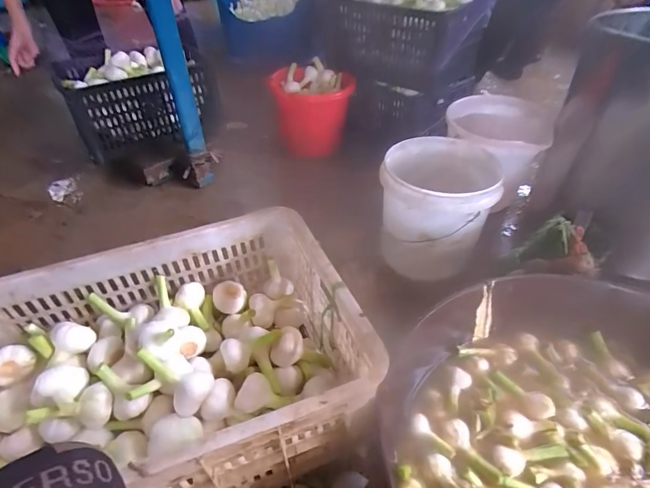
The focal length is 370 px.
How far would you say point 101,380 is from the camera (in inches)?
20.19

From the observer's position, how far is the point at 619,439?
50.8 cm

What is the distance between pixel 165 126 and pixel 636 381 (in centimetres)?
127.6

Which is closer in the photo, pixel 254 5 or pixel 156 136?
pixel 156 136

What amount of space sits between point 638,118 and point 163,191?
122.2cm

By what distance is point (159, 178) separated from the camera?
116.2cm

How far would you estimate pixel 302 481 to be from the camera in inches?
21.86

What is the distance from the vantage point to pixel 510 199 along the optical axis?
1.027 meters

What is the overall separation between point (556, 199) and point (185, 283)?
982mm

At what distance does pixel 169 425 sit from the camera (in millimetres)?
485

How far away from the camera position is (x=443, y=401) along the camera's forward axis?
553 mm

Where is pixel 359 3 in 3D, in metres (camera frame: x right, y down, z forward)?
(0.105, -0.741, 1.153)

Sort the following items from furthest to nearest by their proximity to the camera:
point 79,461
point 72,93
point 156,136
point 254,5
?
1. point 254,5
2. point 156,136
3. point 72,93
4. point 79,461

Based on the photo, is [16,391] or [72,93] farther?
[72,93]

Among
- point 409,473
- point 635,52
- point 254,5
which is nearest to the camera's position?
point 409,473

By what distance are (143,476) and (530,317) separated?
611 mm

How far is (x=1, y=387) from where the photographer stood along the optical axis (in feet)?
1.785

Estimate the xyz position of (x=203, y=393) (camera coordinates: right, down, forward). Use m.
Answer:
(-0.160, 0.197, 0.493)

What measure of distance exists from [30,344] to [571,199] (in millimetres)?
1193

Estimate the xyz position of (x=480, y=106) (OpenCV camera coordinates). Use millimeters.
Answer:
(437, -386, 1052)

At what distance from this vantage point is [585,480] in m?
0.475

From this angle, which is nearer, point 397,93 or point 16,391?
point 16,391

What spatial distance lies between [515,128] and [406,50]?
0.393 metres
